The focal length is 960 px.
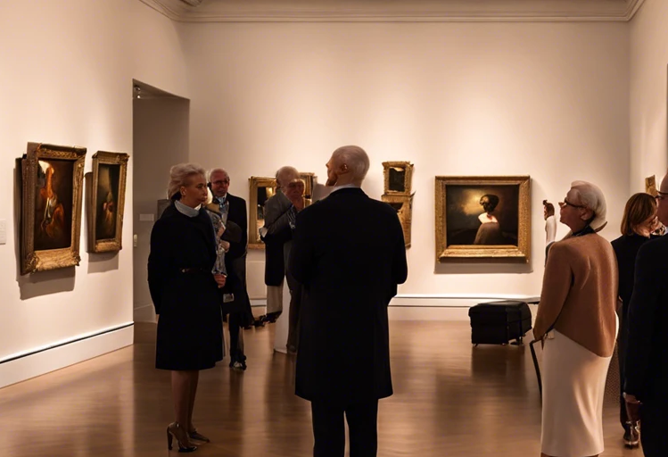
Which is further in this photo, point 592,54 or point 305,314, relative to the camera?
point 592,54

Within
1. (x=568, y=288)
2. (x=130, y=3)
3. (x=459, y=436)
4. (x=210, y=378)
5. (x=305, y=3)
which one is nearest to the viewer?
(x=568, y=288)

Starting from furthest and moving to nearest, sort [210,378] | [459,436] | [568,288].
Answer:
[210,378], [459,436], [568,288]

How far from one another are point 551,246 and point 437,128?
13.5m

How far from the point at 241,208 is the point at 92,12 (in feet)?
13.2

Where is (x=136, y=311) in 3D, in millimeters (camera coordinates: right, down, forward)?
(-3893, 1639, 19447)

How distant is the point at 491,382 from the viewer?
11.6 meters

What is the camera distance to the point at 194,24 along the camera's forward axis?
19.6 m

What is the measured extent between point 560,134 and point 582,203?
1357 cm

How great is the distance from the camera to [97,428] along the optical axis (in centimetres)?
927

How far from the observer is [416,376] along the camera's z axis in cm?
1214

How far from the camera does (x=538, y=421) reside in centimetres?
931

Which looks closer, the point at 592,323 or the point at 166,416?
the point at 592,323

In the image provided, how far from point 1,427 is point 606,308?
6.13m

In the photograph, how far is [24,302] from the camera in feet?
41.0

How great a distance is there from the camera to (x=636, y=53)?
59.6 ft

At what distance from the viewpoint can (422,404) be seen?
10217mm

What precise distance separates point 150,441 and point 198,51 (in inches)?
484

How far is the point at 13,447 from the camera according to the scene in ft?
28.1

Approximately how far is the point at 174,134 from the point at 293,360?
8.13 m

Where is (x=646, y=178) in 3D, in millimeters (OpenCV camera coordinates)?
(5640, -897, 17011)

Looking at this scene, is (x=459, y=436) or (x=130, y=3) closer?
(x=459, y=436)

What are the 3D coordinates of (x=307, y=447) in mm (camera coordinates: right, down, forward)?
(-228, 1894, 8345)
